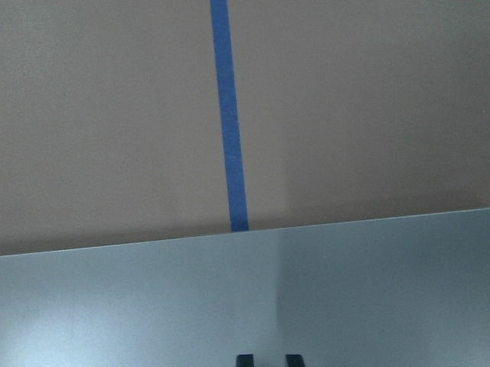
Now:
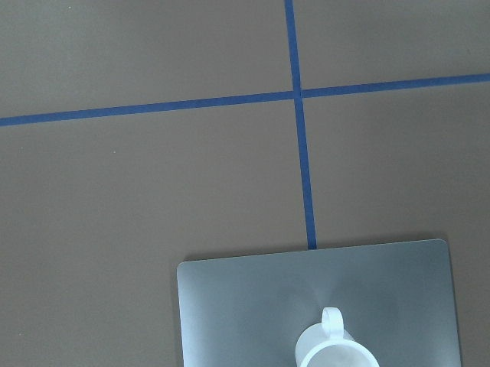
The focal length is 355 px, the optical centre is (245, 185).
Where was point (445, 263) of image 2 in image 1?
out of view
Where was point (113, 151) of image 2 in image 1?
out of view
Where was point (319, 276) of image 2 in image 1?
[252, 287]
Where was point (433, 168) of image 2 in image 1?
[481, 68]
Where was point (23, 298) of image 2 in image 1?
out of view
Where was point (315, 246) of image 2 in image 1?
[245, 224]
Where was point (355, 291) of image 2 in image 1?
[326, 317]
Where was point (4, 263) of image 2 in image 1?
out of view
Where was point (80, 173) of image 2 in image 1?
out of view
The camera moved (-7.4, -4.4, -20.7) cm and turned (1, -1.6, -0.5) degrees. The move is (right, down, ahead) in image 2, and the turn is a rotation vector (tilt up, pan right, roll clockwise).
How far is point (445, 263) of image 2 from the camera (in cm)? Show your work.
In image 1: out of view, so can't triangulate
Estimated depth ≈ 39.3 cm
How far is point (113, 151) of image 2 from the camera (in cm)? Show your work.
In image 1: out of view, so can't triangulate
Estimated depth ≈ 41.5 cm
